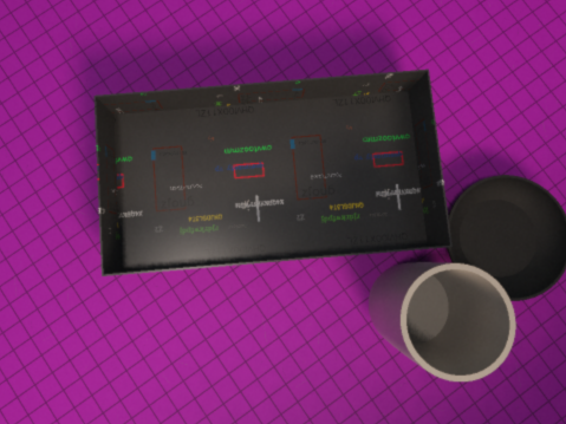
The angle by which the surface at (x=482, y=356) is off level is 90°.
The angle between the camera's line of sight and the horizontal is 85°.
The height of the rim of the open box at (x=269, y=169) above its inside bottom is 67 millimeters.
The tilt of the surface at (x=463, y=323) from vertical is 1°.
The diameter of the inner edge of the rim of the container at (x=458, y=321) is 80 millimeters.
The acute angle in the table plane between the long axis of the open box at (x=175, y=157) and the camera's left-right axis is 5°.
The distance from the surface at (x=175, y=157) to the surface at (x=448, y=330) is 322 millimeters.
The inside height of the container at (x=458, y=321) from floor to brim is 132 millimeters.
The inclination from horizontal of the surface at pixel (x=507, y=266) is 0°.
